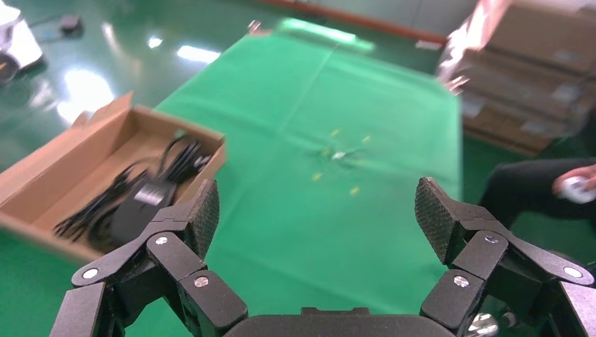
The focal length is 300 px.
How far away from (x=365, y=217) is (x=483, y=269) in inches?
14.09

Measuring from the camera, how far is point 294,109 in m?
0.570

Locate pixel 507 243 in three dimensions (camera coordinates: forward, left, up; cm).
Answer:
(10.1, -7.1, -2.5)

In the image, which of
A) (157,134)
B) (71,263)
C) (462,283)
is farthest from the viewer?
(157,134)

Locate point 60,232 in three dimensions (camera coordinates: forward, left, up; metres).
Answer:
(0.368, 0.280, -0.077)

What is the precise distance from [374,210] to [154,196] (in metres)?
0.308

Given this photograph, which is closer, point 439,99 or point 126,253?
point 126,253

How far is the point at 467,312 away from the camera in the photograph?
7.5 cm

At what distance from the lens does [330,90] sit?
0.604 metres

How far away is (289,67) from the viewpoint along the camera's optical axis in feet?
2.111

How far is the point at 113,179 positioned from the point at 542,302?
0.465 meters

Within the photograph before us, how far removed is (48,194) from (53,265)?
0.338 feet

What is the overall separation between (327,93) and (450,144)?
0.797 ft

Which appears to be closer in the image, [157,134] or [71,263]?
[71,263]

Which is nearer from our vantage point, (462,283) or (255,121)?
(462,283)

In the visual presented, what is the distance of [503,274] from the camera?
0.319 feet

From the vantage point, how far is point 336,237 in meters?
0.415

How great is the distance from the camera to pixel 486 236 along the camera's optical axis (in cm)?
10.3

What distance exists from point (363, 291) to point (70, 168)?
1.358ft

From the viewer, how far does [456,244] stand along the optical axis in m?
0.118

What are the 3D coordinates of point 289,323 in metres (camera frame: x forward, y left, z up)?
(0.069, 0.001, -0.036)

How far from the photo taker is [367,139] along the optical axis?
0.531 meters

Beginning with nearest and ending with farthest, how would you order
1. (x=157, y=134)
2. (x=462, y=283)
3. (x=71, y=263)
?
(x=462, y=283) → (x=71, y=263) → (x=157, y=134)
